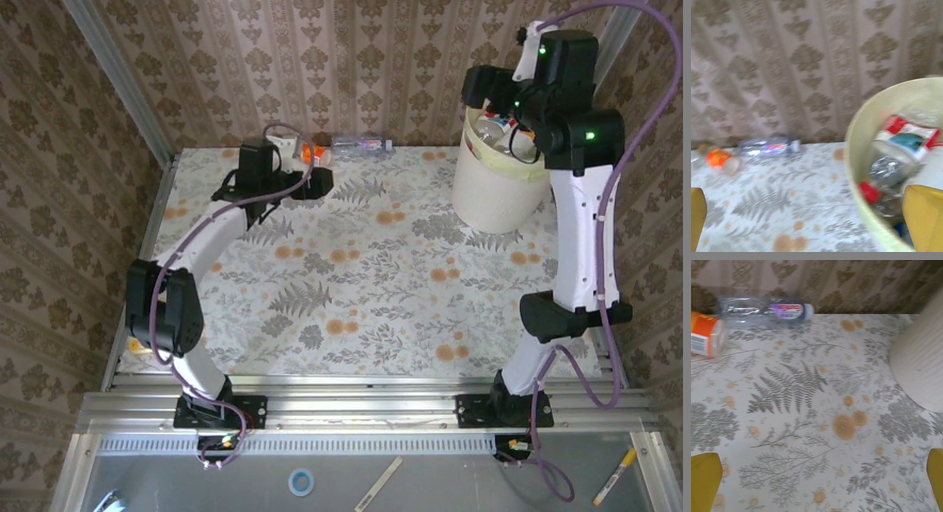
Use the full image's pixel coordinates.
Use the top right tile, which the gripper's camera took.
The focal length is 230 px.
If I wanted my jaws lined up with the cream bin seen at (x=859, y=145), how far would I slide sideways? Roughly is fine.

93 mm right

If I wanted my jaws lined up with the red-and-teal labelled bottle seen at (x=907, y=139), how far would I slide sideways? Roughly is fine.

164 mm right

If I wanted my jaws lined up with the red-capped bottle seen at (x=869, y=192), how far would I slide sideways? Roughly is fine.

100 mm right

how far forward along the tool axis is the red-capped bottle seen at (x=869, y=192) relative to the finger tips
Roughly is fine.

About 185 mm

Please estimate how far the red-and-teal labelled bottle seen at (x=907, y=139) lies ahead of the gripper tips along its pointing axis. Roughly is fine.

About 232 mm

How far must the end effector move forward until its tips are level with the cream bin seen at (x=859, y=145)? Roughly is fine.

About 241 mm

